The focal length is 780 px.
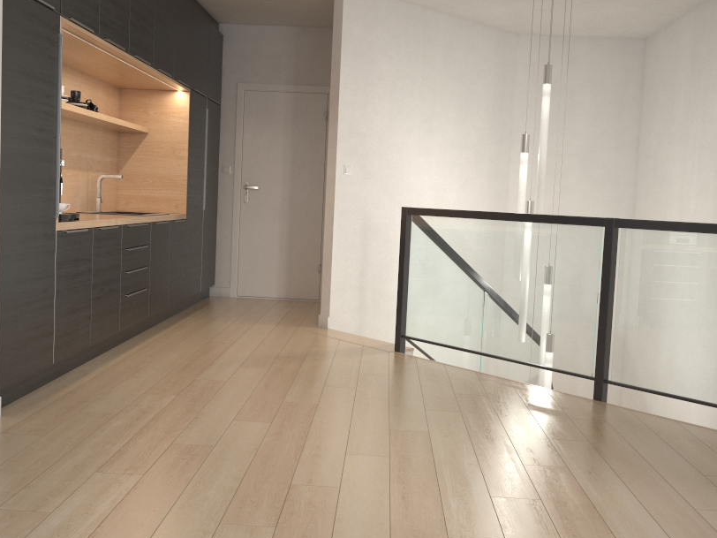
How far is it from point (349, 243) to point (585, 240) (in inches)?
93.2

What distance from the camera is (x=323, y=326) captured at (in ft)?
20.6

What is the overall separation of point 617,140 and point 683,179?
4.27ft

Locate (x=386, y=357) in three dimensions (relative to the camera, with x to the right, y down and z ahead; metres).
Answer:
(0.18, 0.59, 5.23)

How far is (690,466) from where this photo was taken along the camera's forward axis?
10.7 feet

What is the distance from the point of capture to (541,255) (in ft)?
15.0

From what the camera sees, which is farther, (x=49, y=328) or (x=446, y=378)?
(x=446, y=378)

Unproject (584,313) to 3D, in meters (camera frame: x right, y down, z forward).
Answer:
(1.26, 0.25, 4.39)

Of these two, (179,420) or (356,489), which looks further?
(179,420)

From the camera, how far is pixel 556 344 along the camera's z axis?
4526 mm

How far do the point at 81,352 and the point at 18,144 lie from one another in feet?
4.85

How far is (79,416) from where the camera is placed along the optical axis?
3.56 meters

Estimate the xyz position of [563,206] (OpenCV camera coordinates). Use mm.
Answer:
(2011, -615, 7686)

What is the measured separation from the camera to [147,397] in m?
3.93

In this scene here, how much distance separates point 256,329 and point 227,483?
3.24 meters

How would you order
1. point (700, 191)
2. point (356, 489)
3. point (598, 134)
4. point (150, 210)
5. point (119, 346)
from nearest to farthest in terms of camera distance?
point (356, 489) < point (119, 346) < point (700, 191) < point (150, 210) < point (598, 134)

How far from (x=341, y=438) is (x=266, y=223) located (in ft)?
15.2

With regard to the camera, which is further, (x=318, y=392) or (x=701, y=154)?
(x=701, y=154)

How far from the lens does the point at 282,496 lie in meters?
2.74

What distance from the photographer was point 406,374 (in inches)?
187

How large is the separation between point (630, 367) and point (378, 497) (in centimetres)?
201

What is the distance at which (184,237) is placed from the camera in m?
6.57

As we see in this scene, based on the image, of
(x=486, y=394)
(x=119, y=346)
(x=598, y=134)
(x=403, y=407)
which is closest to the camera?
(x=403, y=407)
